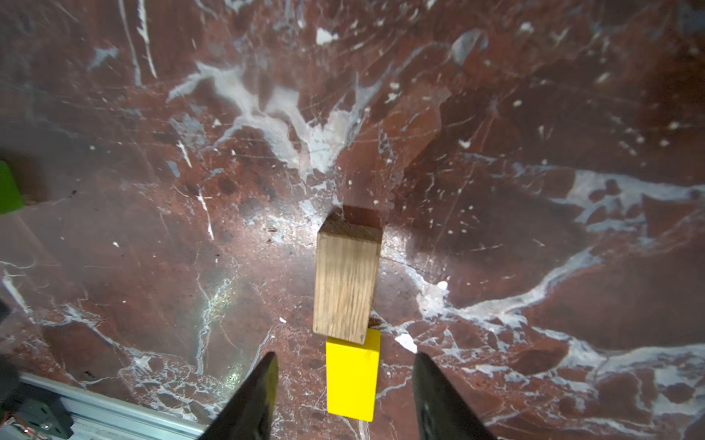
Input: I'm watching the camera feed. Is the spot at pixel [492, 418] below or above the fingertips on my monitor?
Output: below
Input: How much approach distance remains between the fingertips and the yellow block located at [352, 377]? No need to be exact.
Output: approx. 3cm
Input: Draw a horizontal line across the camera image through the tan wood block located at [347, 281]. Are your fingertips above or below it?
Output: below
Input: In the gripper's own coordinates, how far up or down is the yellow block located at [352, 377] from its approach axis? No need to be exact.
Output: down by 5cm
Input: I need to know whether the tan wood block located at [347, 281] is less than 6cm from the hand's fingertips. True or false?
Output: true
